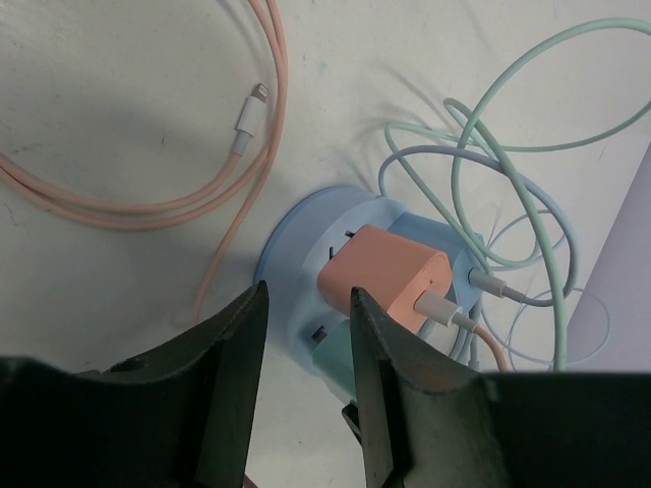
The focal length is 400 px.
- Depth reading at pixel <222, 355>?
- 3.3 in.
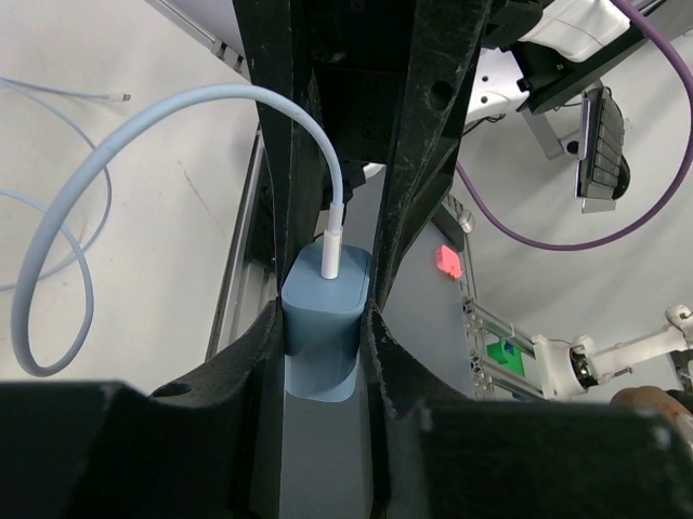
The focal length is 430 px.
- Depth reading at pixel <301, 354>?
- 5.6 in.
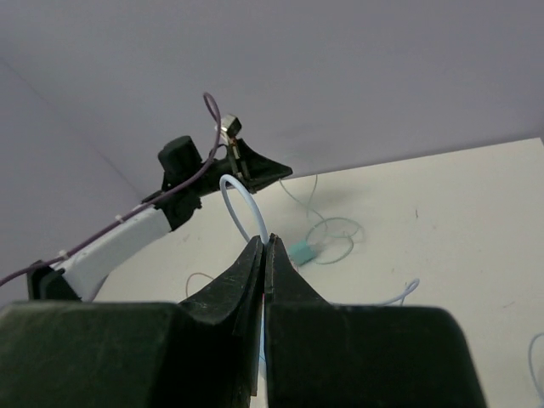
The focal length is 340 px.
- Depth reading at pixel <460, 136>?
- 28.6 in.
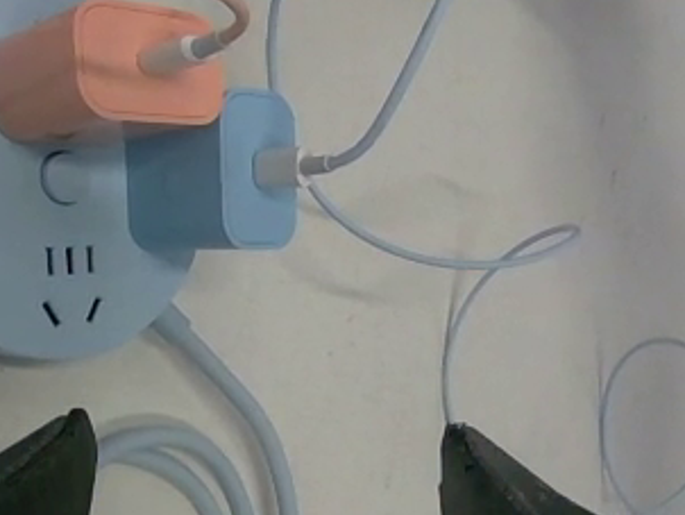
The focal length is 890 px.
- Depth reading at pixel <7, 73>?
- 8.5 in.
